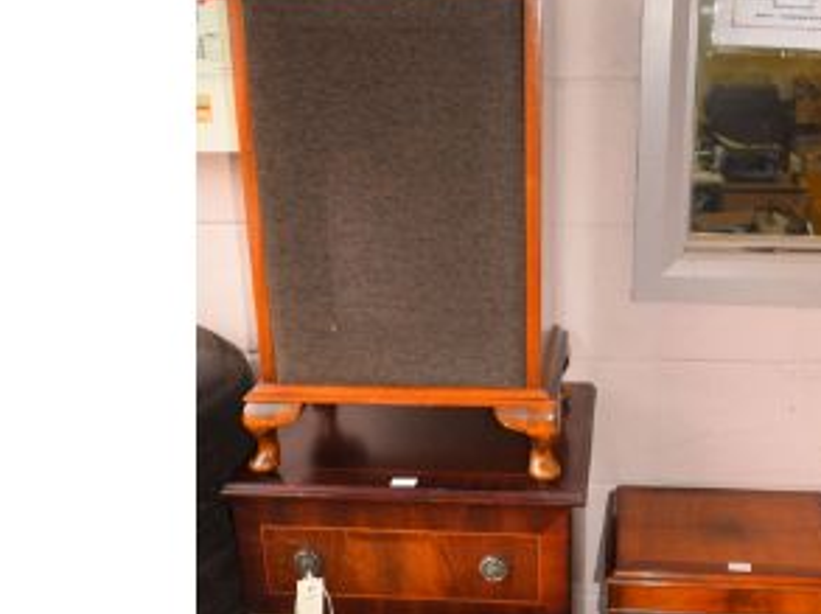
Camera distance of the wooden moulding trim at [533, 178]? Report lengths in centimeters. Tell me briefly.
Looks like 155 centimeters.
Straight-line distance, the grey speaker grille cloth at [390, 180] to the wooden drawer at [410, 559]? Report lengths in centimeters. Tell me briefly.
Estimated: 53 centimeters.
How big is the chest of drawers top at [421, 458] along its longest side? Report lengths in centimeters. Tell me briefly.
Roughly 53 centimeters at its longest.
